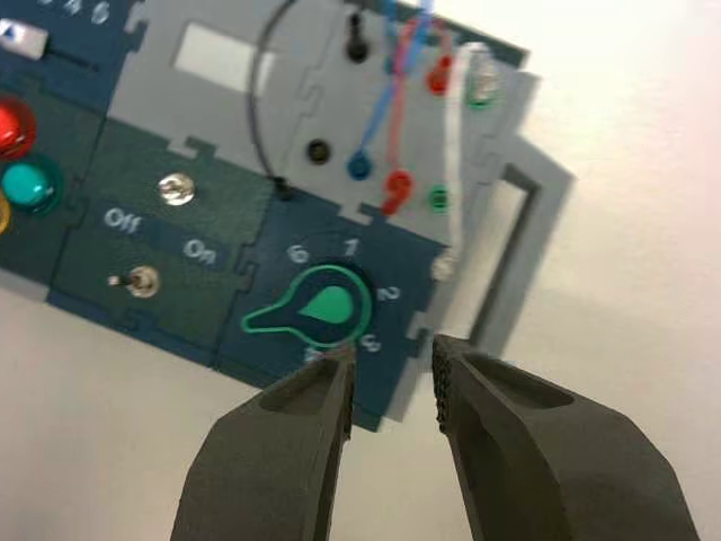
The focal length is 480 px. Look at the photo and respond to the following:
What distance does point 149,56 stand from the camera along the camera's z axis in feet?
0.834

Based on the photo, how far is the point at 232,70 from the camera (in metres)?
0.253

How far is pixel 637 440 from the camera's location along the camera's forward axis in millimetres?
75

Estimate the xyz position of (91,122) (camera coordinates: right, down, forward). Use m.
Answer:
(-0.144, -0.080, 0.258)

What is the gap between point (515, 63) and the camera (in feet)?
0.806

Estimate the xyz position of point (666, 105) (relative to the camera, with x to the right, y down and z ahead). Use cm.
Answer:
(21.3, -11.5, 32.6)

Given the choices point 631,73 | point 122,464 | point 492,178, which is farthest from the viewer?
point 122,464

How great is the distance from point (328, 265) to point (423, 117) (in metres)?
0.092

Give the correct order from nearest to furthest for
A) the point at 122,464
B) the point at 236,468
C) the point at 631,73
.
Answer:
1. the point at 236,468
2. the point at 631,73
3. the point at 122,464

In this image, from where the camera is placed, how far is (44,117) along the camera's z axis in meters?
0.259

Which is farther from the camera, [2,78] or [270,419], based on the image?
[2,78]

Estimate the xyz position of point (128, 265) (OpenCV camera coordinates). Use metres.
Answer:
(-0.127, -0.003, 0.264)

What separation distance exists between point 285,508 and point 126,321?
0.758 feet

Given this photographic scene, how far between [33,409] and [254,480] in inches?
14.93

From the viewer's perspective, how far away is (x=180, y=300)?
0.264m

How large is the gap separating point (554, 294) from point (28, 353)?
0.389 m

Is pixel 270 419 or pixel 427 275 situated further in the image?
pixel 427 275

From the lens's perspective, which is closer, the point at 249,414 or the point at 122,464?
the point at 249,414

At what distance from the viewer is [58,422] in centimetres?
36.2

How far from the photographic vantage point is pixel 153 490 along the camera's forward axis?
363 mm

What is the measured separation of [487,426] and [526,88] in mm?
205

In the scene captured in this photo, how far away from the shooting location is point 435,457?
1.153 feet

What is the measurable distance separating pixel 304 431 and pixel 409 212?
18.6 cm
